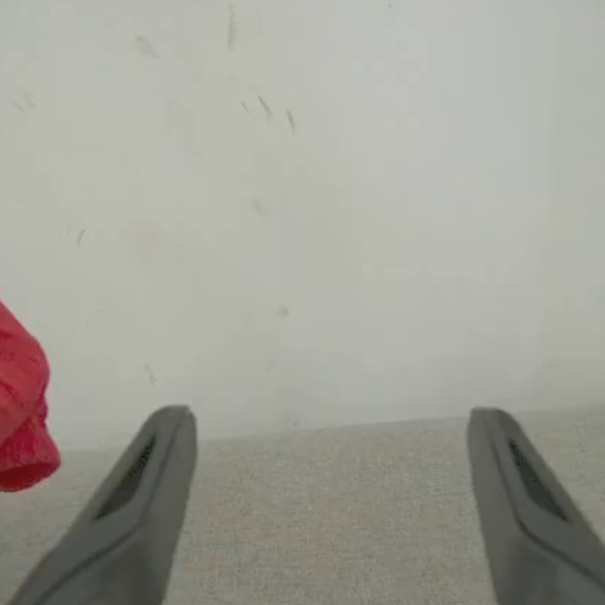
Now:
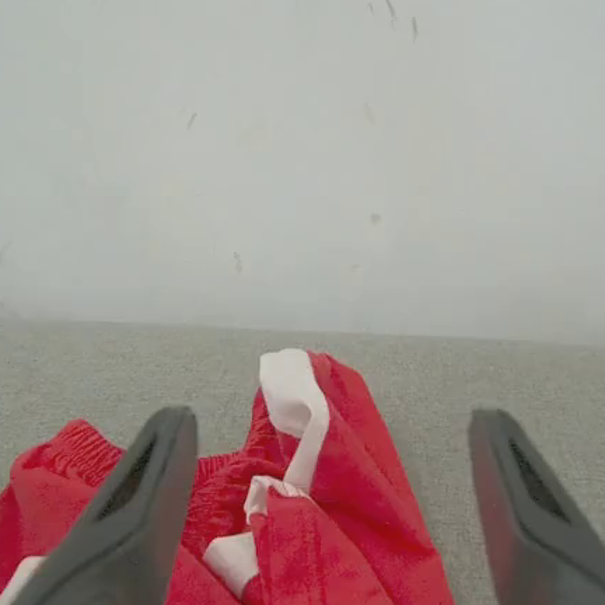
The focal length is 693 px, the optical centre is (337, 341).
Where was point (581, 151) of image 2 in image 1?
[478, 219]
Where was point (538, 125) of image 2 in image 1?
[430, 199]
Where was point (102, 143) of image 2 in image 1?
out of view
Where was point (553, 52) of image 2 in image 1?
[432, 127]
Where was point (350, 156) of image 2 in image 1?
[248, 252]
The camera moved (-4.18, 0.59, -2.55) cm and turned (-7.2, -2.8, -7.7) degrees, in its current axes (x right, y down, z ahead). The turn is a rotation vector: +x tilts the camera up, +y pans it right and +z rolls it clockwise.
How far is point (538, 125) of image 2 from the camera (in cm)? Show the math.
In image 1: (430, 199)
Lens distortion: small
Without the rotation = (430, 199) rotated by (7.2, 2.8, 7.7) degrees = (493, 121)
Disparity in x = 493 - 538 = -45 px
Pixels from centre = 493 - 337 = 156 px
Depth = (focal length × move right - pixels from centre × move ahead) / disparity = (693 × (-4.18) - 156 × (-2.55)) / (-45) = (-2896.74 - (-397.8)) / (-45) = -2498.94 / (-45) = 55.5 cm
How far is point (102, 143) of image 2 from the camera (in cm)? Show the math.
In image 1: out of view, so can't triangulate
Estimated depth ≈ 58.9 cm
